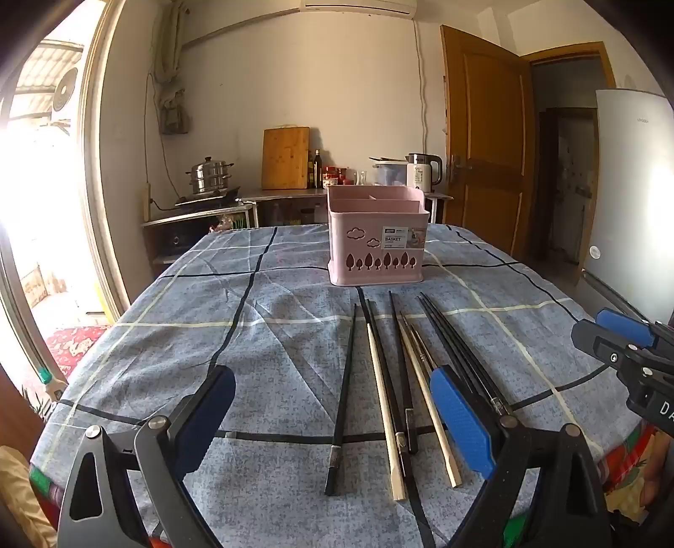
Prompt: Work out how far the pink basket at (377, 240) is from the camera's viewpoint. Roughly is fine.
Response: ~364 mm

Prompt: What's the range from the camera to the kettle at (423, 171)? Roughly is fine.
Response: ~1245 mm

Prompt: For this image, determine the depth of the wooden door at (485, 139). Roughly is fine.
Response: ~1226 mm

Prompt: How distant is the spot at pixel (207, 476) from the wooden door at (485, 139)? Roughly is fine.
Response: ~1886 mm

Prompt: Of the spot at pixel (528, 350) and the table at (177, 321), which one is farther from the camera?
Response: the table at (177, 321)

